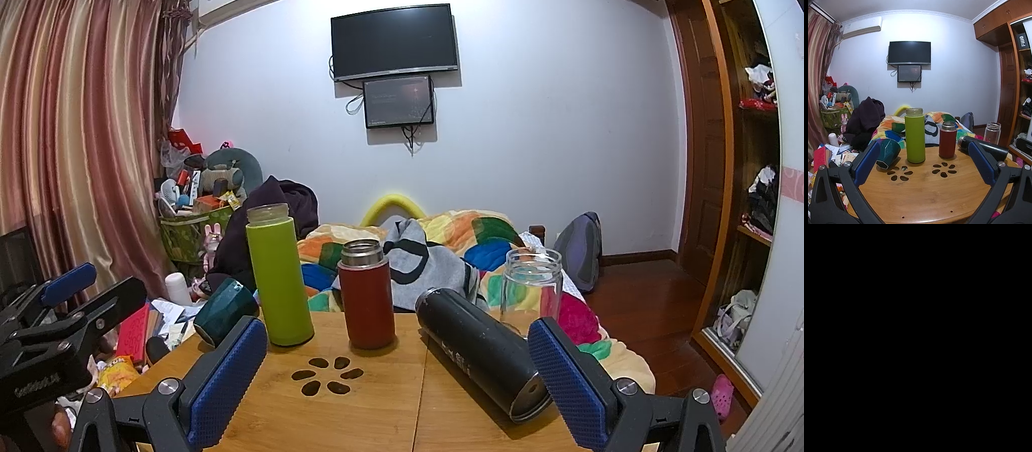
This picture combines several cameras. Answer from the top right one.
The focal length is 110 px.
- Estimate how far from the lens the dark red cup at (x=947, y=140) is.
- 33.7 cm
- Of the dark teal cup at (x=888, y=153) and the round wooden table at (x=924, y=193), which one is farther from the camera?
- the dark teal cup
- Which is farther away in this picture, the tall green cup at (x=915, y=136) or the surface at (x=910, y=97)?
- the surface at (x=910, y=97)
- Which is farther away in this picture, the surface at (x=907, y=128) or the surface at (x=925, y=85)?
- the surface at (x=925, y=85)
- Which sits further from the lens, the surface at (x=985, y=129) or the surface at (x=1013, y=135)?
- the surface at (x=1013, y=135)
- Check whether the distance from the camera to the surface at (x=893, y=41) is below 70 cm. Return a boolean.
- false
